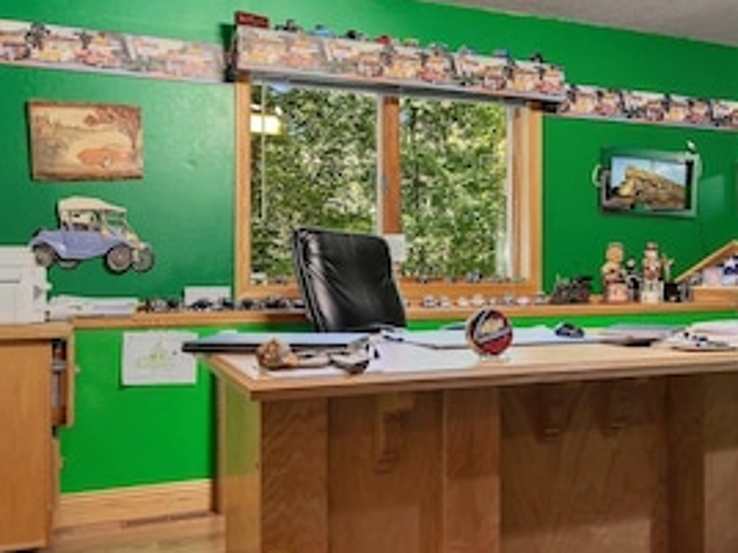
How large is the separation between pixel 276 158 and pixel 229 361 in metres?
2.21

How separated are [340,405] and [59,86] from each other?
8.00 ft

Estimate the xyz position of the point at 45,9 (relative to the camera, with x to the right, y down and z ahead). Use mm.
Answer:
(-1389, -1165, 3385)

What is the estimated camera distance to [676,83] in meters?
4.48

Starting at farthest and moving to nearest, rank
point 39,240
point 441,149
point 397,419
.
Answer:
point 441,149
point 39,240
point 397,419

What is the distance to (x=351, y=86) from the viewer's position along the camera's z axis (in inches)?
150

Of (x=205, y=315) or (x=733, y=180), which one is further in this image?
(x=733, y=180)

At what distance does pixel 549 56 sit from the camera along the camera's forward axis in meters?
4.22

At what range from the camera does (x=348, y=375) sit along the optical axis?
1.48 m

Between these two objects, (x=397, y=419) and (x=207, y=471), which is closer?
(x=397, y=419)

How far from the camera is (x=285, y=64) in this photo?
3563 mm

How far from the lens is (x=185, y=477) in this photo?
3484 mm

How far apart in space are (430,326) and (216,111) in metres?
1.47

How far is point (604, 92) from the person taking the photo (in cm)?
433

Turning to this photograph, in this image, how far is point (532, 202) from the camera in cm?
418

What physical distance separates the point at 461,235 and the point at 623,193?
3.45ft

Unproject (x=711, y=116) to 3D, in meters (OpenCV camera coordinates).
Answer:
(2.19, -1.01, 4.55)

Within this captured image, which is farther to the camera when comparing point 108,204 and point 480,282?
point 480,282

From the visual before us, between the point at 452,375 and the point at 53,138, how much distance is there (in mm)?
2558

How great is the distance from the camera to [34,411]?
2.60 m

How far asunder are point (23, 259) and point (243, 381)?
1.63 m

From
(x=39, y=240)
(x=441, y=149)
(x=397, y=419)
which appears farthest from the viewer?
(x=441, y=149)

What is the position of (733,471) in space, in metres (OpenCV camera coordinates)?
(0.99, 0.53, 1.93)
